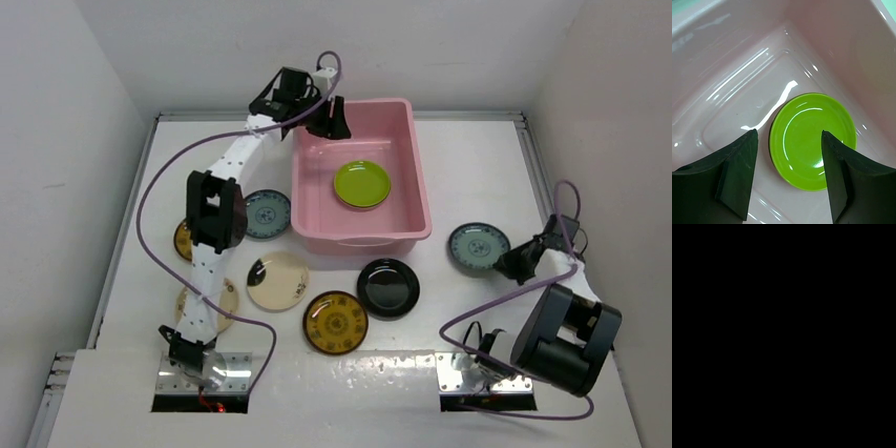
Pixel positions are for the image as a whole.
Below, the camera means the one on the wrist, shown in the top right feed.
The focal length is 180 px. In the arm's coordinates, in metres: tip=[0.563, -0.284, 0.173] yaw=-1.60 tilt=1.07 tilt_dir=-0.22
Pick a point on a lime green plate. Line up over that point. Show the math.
Lime green plate: pixel (811, 140)
Spot straight below the gripper: (763, 139)
Offset right in the image ≈ 0.077 m
Offset up in the image ≈ -0.003 m
Image right, in the arm's axes = (cos(yaw), sin(yaw)) = (cos(-1.60), sin(-1.60)) = (-0.029, -1.000)
Image up, in the arm's axes = (-sin(yaw), cos(yaw)) = (1.000, -0.029)
Move = offset right * image right + offset up * image up = 0.077 * (-0.029, -1.000) + (-0.003) * (1.000, -0.029) = (-0.005, -0.077) m
Goal = tip + move = (0.563, -0.284) + (-0.005, -0.077) = (0.558, -0.361) m
Distance to move = sqrt((-0.005)^2 + (-0.077)^2) = 0.077 m
Lined up before moving (within 0.02 m)? 0.077 >= 0.02, so no
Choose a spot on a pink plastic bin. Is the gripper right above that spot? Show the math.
Pink plastic bin: pixel (890, 70)
Spot straight below the gripper: (763, 139)
Offset right in the image ≈ 0.158 m
Offset up in the image ≈ 0.093 m
Image right, in the arm's axes = (cos(yaw), sin(yaw)) = (cos(-1.60), sin(-1.60)) = (-0.029, -1.000)
Image up, in the arm's axes = (-sin(yaw), cos(yaw)) = (1.000, -0.029)
Move = offset right * image right + offset up * image up = 0.158 * (-0.029, -1.000) + 0.093 * (1.000, -0.029) = (0.088, -0.161) m
Goal = tip + move = (0.563, -0.284) + (0.088, -0.161) = (0.651, -0.445) m
Distance to move = sqrt(0.088^2 + (-0.161)^2) = 0.183 m
Lined up (within 0.02 m)? 0.183 >= 0.02, so no
